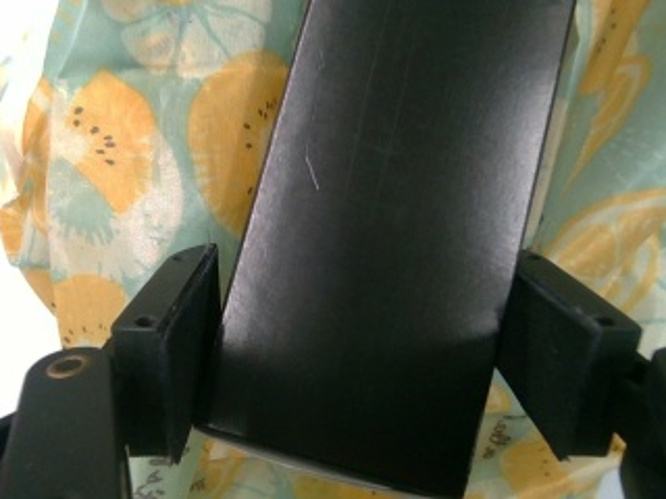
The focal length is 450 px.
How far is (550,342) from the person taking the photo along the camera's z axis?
8.3 cm

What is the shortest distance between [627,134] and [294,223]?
0.116 metres

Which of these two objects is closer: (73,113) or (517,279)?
(517,279)

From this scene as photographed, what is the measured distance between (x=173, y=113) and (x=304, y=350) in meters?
0.083

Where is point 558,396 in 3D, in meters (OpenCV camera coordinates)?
(0.039, 0.025, 0.081)

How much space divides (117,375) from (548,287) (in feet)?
0.247

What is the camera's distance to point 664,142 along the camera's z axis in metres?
0.138

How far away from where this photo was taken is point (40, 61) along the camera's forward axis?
13.0 centimetres

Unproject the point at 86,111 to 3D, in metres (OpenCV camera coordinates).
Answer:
(-0.071, -0.040, 0.125)

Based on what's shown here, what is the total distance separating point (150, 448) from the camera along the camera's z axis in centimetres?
7.3

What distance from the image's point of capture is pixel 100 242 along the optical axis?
125mm

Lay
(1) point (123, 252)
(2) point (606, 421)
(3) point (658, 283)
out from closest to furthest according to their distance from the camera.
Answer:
(2) point (606, 421) → (1) point (123, 252) → (3) point (658, 283)

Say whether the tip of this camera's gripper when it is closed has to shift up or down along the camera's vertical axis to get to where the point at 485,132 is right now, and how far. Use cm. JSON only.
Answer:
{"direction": "up", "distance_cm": 3.0}

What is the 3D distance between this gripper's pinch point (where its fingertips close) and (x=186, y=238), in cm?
4.6

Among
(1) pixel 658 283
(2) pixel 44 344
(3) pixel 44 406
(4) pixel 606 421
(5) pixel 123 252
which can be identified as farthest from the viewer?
(2) pixel 44 344

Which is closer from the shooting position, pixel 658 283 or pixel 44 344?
pixel 658 283

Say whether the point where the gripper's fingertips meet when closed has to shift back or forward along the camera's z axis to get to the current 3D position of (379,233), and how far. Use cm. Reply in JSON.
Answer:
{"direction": "back", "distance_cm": 2.6}

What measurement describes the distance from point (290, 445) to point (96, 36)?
0.122 meters

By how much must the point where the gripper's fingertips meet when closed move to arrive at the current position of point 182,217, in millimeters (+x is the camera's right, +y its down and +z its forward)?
(-45, -17, 13)

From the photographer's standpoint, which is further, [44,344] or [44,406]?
[44,344]

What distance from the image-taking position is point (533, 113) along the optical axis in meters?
0.091

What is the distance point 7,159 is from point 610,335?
17.1 cm

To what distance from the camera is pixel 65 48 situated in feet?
0.411

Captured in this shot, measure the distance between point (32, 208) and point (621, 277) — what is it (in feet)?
0.632

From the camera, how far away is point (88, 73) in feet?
0.414

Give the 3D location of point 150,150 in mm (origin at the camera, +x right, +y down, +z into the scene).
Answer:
(-53, -28, 127)

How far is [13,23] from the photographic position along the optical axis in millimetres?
239
